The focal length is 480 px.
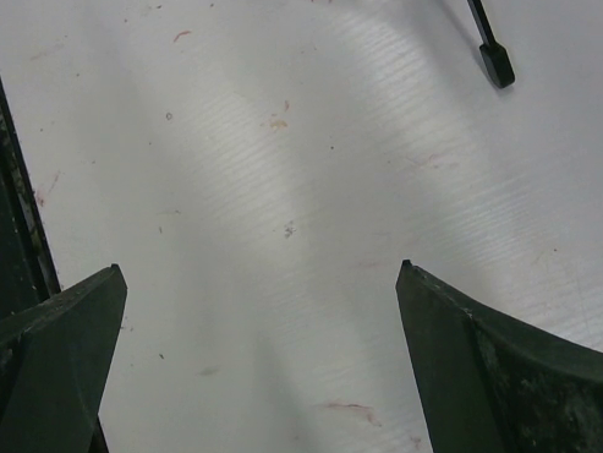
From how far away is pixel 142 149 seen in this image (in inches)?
11.73

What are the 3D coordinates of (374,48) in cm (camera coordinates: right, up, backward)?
(3.9, 9.6, -25.8)

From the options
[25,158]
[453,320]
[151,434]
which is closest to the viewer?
[453,320]

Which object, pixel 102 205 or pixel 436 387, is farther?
pixel 102 205

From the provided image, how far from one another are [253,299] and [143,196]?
0.097 meters

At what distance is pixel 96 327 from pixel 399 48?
0.206m

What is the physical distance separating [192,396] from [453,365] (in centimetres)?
21.0

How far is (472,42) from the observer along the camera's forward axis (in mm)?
243

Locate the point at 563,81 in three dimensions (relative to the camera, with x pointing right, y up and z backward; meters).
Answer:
(0.124, 0.069, -0.230)

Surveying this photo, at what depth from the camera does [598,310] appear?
8.72 inches

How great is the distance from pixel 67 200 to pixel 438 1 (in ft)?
0.842

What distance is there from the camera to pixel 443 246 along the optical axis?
242 millimetres

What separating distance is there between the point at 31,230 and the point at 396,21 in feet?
0.896

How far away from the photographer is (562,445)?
6.6 centimetres

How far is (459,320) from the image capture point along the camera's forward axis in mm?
101

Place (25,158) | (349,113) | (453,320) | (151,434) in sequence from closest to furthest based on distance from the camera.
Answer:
(453,320), (349,113), (151,434), (25,158)

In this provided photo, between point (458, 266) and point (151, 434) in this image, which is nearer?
point (458, 266)

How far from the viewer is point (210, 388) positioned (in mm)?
275

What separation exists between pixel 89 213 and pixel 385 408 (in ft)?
0.707

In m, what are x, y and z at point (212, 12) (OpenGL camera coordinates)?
(-0.055, 0.131, -0.288)

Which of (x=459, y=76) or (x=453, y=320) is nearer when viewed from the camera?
(x=453, y=320)

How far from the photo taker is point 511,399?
0.261ft

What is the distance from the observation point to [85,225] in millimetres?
308
